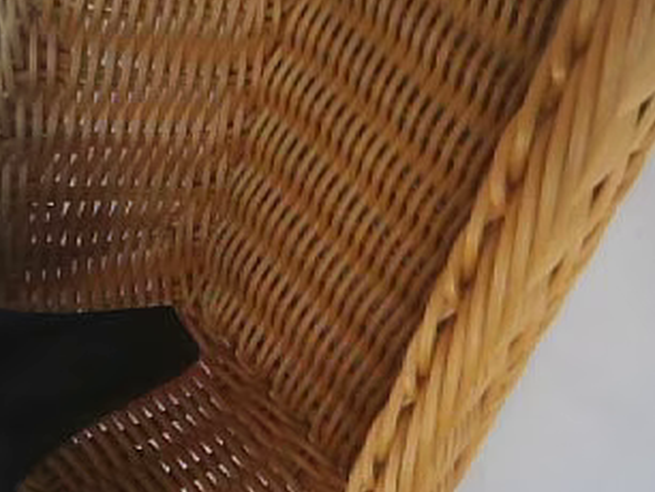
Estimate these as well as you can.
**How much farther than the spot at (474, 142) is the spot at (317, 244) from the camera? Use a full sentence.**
Behind the spot at (474, 142), at a greater camera distance, sits the spot at (317, 244), by 0.049 m.

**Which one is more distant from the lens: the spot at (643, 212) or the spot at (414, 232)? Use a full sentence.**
Checking the spot at (643, 212) against the spot at (414, 232), the farther from the camera turns out to be the spot at (414, 232).

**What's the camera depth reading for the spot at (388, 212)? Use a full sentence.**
The estimated depth of the spot at (388, 212) from the camera is 0.320 m.

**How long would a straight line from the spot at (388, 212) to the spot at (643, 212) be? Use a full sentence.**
The distance of the spot at (388, 212) from the spot at (643, 212) is about 0.080 m.

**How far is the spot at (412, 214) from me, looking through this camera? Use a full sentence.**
From the viewpoint of this photo, the spot at (412, 214) is 0.313 m away.

